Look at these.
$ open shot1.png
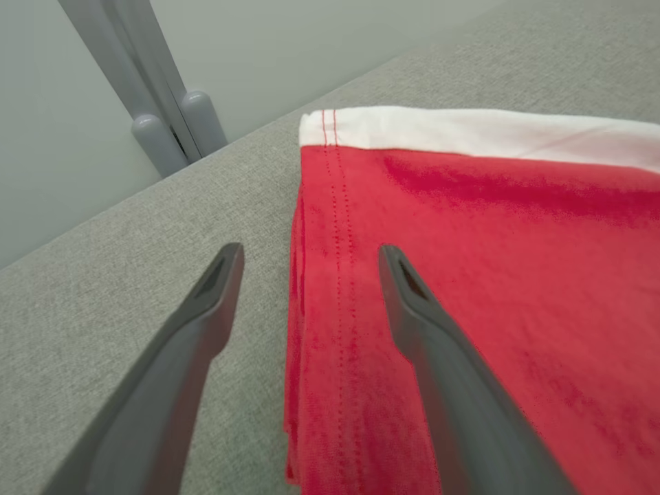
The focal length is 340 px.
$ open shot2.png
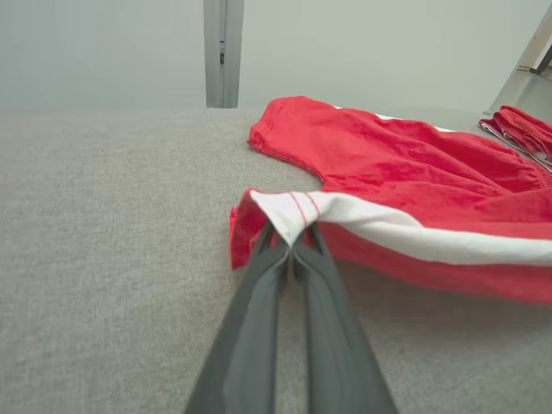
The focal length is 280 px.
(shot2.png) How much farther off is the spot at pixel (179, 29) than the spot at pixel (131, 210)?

0.339m

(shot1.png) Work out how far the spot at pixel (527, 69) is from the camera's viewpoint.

0.246m

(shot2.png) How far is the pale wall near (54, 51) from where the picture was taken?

0.507m

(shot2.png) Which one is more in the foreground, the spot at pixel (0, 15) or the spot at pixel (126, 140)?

The spot at pixel (126, 140)

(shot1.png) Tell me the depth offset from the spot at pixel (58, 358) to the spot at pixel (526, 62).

0.122m

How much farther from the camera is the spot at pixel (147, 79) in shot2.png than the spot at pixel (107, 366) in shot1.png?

0.465m

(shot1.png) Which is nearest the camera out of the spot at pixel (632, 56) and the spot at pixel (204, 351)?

The spot at pixel (204, 351)

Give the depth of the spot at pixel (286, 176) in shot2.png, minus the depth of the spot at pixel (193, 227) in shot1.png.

0.093m

